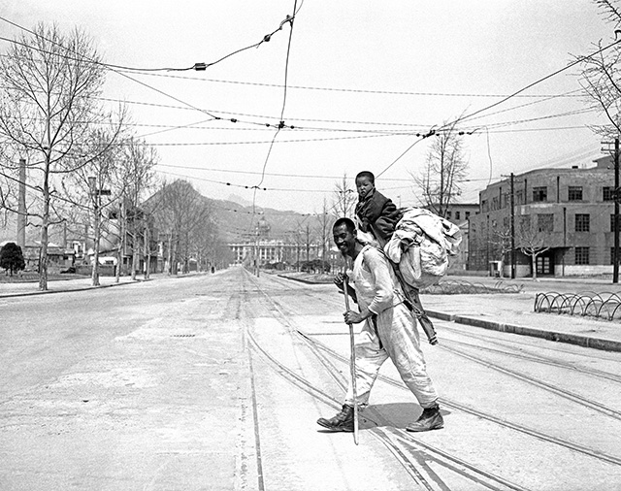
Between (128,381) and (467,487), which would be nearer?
(467,487)

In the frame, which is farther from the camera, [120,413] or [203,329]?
[203,329]

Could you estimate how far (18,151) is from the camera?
3619 cm

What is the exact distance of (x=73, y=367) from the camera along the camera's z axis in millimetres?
9336

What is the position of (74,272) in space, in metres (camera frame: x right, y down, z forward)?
(-26.74, 3.02, 76.81)

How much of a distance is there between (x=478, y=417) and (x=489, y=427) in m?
0.40

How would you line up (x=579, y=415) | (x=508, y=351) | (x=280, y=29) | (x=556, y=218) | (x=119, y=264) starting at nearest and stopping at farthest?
(x=579, y=415), (x=508, y=351), (x=280, y=29), (x=119, y=264), (x=556, y=218)

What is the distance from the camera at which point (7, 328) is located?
15.1 m

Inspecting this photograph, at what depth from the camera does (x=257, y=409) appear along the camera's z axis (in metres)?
6.70

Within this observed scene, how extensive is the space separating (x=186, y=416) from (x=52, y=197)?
34.6 m

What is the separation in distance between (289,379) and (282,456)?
340 centimetres

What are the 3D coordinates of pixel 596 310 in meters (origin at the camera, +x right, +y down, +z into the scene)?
(7.51, 1.70, 17.84)

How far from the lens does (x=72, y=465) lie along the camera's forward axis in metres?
4.84

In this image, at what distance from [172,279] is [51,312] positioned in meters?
49.4

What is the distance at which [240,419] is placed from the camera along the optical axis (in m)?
6.23

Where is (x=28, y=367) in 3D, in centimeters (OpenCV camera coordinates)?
(-389, 168, 938)

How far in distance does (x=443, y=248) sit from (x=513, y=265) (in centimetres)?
6773

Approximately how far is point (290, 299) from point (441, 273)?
2245cm

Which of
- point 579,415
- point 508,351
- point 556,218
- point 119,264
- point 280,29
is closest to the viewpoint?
point 579,415

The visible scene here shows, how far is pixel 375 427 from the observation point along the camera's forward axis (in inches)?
234

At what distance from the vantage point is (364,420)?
6.18m

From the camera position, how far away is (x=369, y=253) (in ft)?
18.4

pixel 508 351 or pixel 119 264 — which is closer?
pixel 508 351
